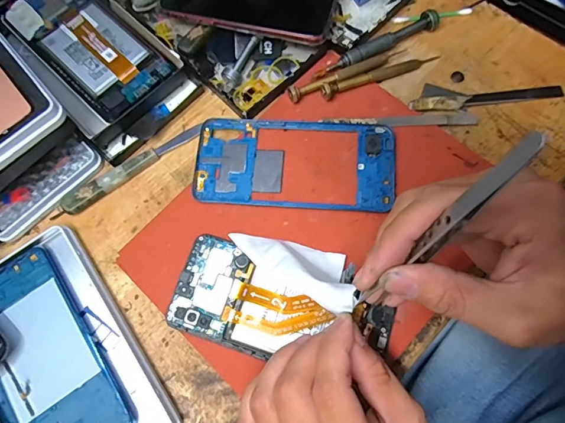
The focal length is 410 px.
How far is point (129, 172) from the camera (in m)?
0.334
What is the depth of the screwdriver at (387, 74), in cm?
34.8
